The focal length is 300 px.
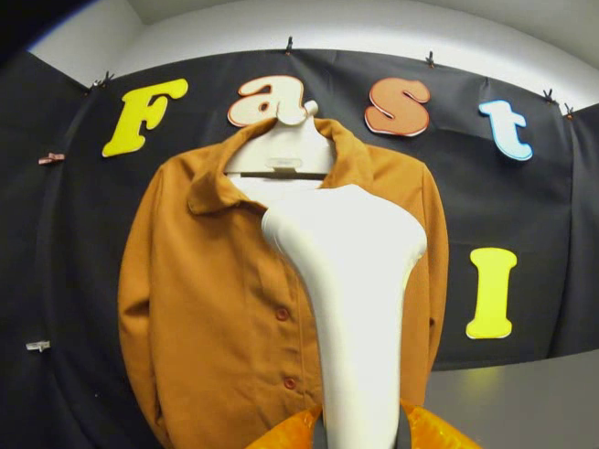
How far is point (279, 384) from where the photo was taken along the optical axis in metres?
0.301

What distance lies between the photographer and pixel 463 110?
2.631 ft

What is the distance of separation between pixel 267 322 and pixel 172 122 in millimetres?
775

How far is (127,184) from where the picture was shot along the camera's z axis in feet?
2.542

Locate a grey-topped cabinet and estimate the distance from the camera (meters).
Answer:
(560,403), 0.213 meters

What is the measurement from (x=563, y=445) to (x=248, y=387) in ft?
1.254

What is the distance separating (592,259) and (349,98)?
1.034 meters

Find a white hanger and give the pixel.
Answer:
[282,152]

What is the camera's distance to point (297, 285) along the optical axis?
0.331m

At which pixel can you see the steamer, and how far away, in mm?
(355, 302), 112 mm

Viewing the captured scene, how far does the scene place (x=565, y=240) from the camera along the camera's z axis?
29.04 inches

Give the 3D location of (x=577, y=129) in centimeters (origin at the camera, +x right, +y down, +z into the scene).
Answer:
(107.5, -54.9, 77.9)

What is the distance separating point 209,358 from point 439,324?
0.291 metres

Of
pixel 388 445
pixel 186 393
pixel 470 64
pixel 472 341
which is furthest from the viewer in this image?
pixel 470 64

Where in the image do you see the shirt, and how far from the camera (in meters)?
(212, 321), 0.329 meters

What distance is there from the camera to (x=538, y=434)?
0.546 ft

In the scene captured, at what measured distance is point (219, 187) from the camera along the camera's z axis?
0.348 m

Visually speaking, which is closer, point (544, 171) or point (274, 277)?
point (274, 277)

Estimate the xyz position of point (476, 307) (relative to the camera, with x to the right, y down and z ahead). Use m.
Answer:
(0.504, 0.262, 0.716)

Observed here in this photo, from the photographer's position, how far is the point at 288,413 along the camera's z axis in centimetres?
28.6

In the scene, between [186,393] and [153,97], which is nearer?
[186,393]
